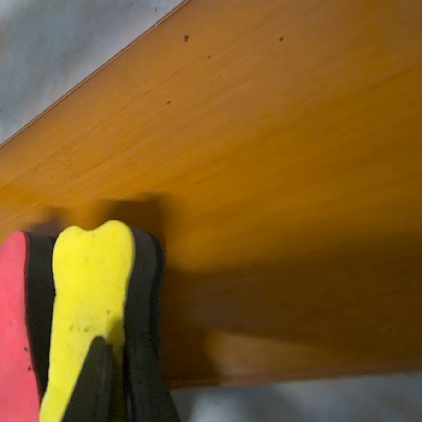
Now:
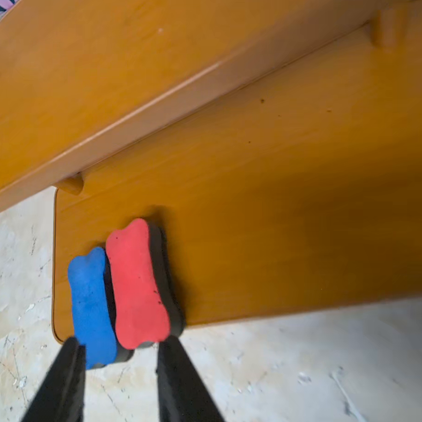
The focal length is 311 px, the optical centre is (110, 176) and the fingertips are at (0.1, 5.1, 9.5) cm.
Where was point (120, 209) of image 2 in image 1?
[16, 214]
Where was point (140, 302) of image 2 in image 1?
[8, 365]
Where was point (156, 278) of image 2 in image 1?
[29, 327]
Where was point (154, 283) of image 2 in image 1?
[25, 334]
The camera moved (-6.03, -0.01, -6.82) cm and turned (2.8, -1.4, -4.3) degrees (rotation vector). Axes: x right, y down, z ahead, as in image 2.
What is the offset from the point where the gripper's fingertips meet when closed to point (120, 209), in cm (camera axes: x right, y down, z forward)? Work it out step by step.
Same point in image 1: (16, 214)
Lens distortion: small
Corrected for the turn = (16, 214) rotated by (-2.8, 1.4, 4.3) degrees = (20, 222)
Disparity in x = 20 - 120 = -100 px
Pixels from centre = 20 - 110 = -90 px
Depth = (focal length * move right - pixels from centre * move ahead) / disparity = (311 * (-6.03) - (-90) * (-6.82)) / (-100) = (-1875.33 - 613.8) / (-100) = -2489.13 / (-100) = 24.9 cm
Right of the camera = (x - centre x) * depth / focal length = (120 - 110) * 24.9 / 311 = 0.8 cm
Down from the camera = (y - centre y) * depth / focal length = (209 - 176) * 24.9 / 311 = 2.6 cm
Offset = (right, down, depth) - fingertips = (0.8, 2.6, 24.9) - (0.1, 5.1, 9.5) = (0.7, -2.5, 15.4) cm
Would closing now pinch that exact spot? no
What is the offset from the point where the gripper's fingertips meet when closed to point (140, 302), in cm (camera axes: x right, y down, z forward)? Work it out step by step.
Same point in image 1: (8, 365)
Lens distortion: small
Corrected for the turn = (8, 365) rotated by (-2.8, 1.4, 4.3) degrees = (-1, 377)
Disparity in x = -1 - 140 = -141 px
Pixels from centre = -1 - 110 = -111 px
Depth = (focal length * move right - pixels from centre * move ahead) / disparity = (311 * (-6.03) - (-111) * (-6.82)) / (-141) = (-1875.33 - 757.02) / (-141) = -2632.35 / (-141) = 18.7 cm
Right of the camera: about 1.8 cm
Down from the camera: about 7.1 cm
Offset = (right, down, depth) - fingertips = (1.8, 7.1, 18.7) - (0.1, 5.1, 9.5) = (1.7, 2.0, 9.2) cm
Would closing now pinch that exact spot? no
